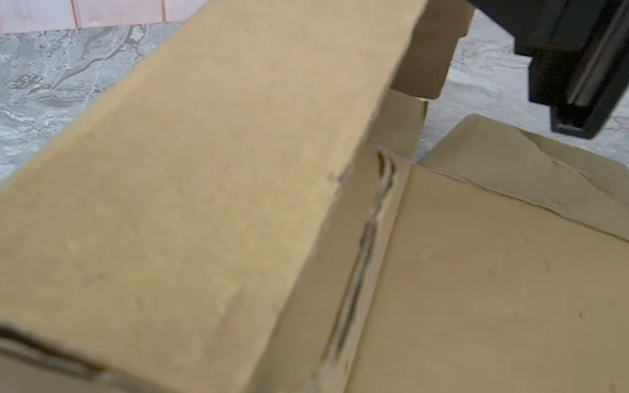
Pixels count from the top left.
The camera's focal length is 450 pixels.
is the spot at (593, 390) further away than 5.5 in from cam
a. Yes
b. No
a. Yes
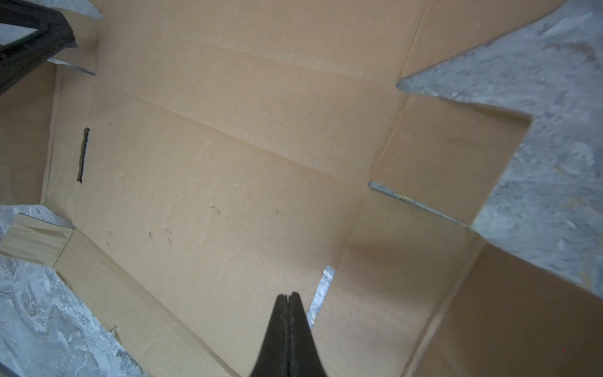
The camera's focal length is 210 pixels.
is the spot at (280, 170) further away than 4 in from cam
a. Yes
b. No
a. Yes
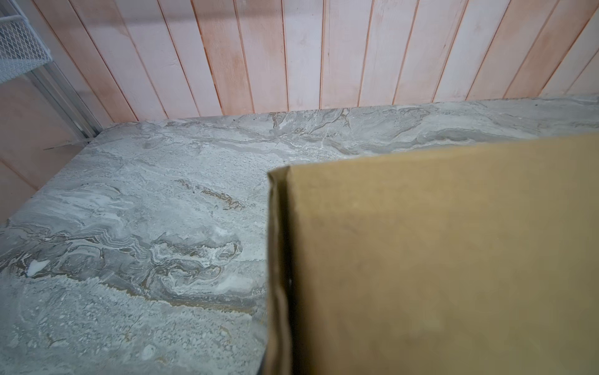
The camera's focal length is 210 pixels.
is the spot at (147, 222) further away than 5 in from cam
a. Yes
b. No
a. Yes
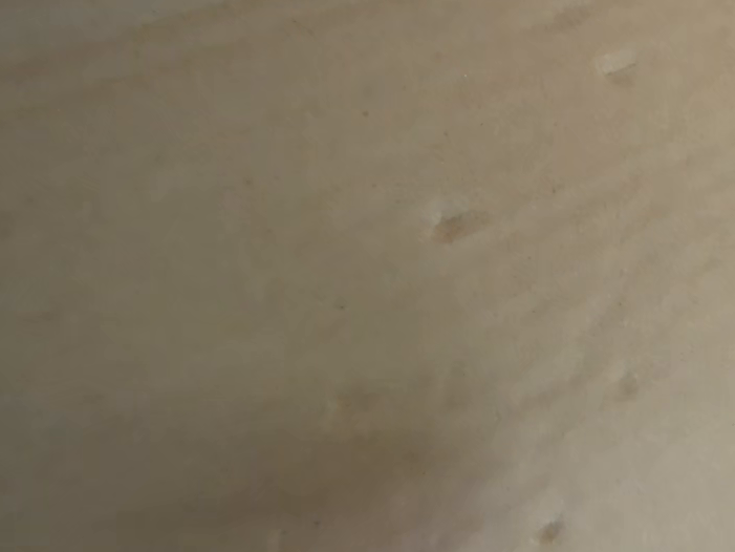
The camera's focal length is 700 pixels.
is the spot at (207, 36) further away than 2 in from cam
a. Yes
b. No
a. Yes
